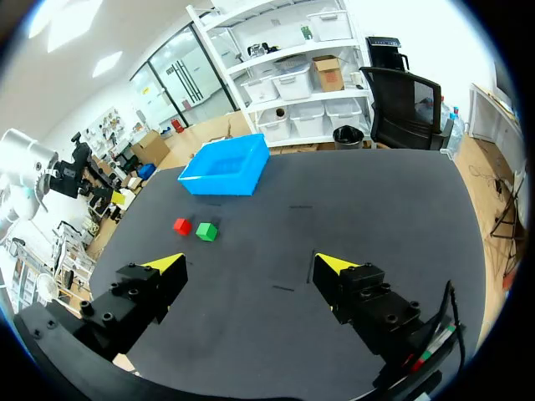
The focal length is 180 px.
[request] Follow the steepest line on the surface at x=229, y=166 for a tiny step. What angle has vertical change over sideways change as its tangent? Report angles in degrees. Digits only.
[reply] 4
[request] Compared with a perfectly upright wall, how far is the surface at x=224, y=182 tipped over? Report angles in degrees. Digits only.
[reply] 2
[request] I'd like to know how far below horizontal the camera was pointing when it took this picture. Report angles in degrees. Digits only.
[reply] 45
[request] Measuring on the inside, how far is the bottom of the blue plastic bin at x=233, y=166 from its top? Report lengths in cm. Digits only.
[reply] 7.0
